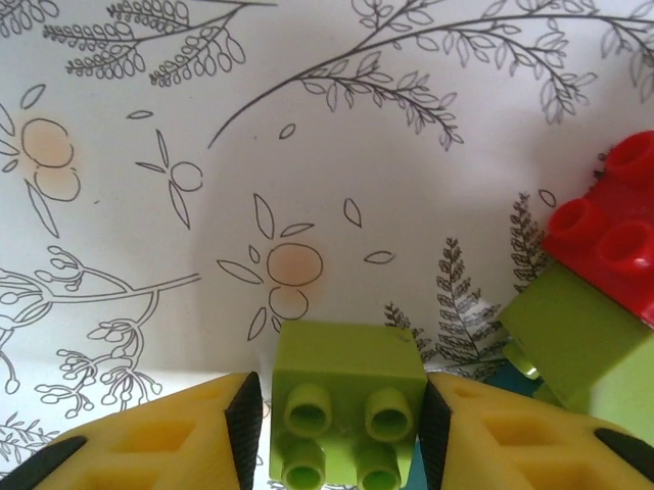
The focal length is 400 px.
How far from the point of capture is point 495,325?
9.8 cm

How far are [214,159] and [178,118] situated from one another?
11 millimetres

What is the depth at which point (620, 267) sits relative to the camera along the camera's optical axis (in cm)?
6.6

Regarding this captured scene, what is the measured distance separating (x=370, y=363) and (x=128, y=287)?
0.194 feet

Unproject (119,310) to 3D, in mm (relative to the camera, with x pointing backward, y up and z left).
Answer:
(-96, -16, 51)

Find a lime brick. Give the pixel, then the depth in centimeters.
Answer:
(348,383), 8.2 centimeters

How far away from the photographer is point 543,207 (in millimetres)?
88

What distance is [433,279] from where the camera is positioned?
0.094 m

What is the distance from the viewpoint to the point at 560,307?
0.269ft

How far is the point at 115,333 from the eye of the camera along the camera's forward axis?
98 mm

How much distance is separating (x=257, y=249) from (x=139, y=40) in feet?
0.156

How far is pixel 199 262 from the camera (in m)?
0.092

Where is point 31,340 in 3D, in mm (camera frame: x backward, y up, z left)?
(-99, -24, 75)

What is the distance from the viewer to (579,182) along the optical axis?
3.38 inches

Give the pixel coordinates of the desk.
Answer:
(306, 133)
